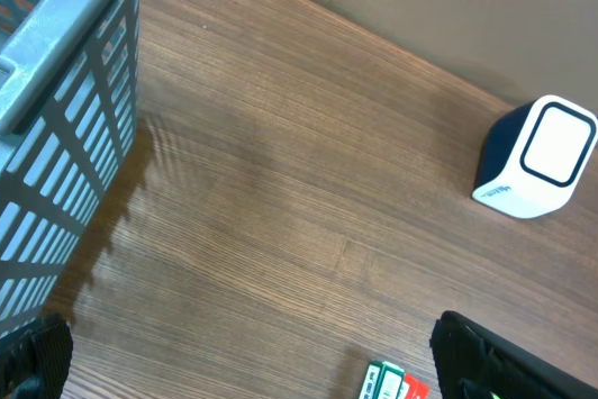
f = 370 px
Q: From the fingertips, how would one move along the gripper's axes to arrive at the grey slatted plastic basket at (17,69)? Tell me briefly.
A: It's 7.7 cm to the left, 6.0 cm up and 5.6 cm forward.
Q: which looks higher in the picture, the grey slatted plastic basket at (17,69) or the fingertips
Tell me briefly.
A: In the picture, the grey slatted plastic basket at (17,69) appears higher than the fingertips.
